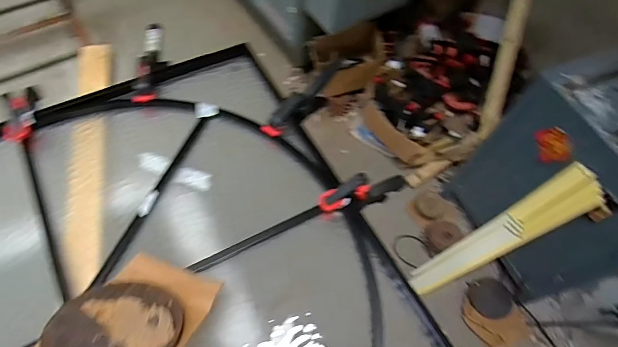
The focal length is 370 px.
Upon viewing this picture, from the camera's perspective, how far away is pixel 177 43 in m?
2.07

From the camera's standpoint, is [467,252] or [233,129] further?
[467,252]

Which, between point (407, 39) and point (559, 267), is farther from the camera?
point (407, 39)

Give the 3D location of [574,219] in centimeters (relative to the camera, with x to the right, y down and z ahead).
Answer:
(69.4, 12.2, 100.8)

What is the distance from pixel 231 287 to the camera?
57.2 centimetres

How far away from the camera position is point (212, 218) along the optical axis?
629mm

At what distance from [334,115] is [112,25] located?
1.29m

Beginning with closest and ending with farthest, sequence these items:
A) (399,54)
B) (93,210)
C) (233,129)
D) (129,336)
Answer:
(129,336) < (93,210) < (233,129) < (399,54)

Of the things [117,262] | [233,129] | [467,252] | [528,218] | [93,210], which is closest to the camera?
[117,262]

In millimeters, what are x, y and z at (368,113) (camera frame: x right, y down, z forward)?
(262, -265, 1704)

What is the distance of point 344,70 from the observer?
1.74 metres

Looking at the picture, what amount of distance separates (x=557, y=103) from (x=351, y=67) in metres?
0.88

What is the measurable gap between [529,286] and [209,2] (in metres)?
2.10

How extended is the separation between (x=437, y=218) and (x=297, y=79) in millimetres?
922

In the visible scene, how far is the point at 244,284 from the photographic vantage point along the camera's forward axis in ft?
1.92

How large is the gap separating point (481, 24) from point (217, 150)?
5.436 ft

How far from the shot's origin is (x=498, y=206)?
1.39 m

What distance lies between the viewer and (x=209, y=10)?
2186mm

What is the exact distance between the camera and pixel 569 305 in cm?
141.0

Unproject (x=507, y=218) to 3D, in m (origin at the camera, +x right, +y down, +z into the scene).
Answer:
(0.582, 0.135, 1.120)

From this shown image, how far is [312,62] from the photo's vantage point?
1.75 m

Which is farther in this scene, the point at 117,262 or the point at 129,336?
the point at 117,262

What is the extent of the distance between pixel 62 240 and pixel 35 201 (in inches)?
3.49
